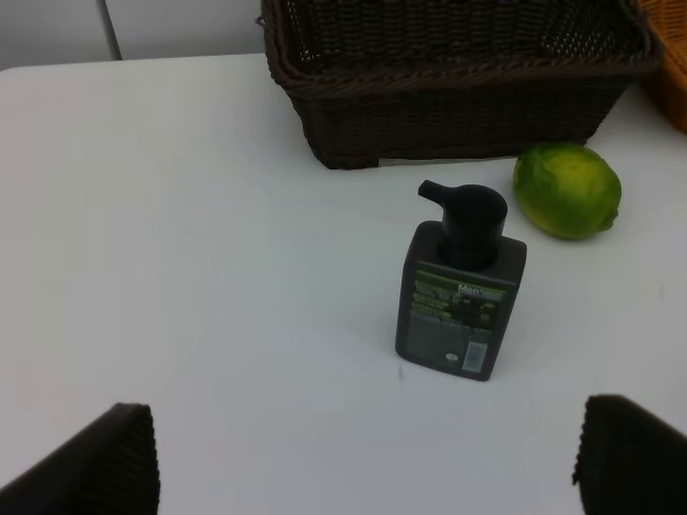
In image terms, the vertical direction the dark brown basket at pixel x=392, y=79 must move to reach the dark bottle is down.
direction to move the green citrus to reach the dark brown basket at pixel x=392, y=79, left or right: left
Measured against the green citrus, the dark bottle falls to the left in the image.
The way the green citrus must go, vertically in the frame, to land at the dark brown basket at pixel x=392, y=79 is up.
